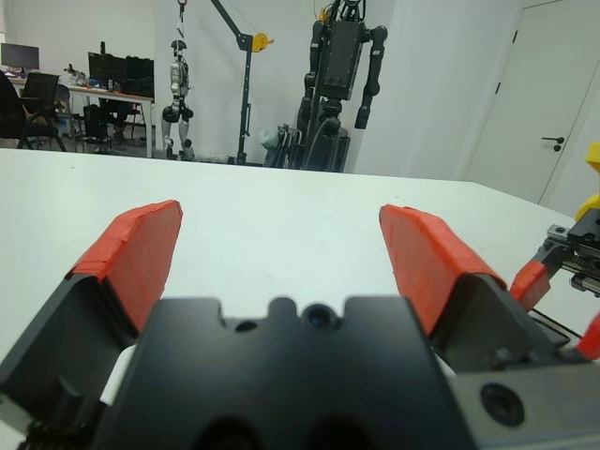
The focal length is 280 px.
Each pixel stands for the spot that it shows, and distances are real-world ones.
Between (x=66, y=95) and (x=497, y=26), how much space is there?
4148mm

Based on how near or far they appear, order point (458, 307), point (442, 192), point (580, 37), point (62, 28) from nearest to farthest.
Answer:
point (458, 307)
point (442, 192)
point (580, 37)
point (62, 28)

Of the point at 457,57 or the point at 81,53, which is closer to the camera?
the point at 457,57

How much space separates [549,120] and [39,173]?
3095 mm

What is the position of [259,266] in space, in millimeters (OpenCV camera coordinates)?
(-21, 29, 259)

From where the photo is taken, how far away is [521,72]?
2359 millimetres

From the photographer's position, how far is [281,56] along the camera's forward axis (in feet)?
9.150

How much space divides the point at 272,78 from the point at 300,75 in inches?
11.37

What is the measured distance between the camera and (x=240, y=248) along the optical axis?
284mm

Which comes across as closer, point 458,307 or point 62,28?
point 458,307

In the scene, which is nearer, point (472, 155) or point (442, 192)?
point (442, 192)

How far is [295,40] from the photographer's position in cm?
274.4

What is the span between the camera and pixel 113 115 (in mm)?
3333

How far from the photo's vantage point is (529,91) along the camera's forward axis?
2291 mm

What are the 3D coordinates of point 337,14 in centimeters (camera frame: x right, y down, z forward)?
(30.3, -119.7, 151.7)

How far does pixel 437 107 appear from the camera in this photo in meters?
2.658

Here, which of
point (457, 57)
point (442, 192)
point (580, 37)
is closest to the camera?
point (442, 192)

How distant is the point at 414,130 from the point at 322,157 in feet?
4.355

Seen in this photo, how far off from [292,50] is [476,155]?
2105 mm

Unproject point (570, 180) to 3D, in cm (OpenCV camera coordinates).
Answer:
(209.9, -40.2, 199.7)

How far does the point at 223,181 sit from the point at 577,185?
104.40 inches

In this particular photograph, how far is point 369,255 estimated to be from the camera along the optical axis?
0.320 m

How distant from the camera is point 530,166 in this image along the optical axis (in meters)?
2.292
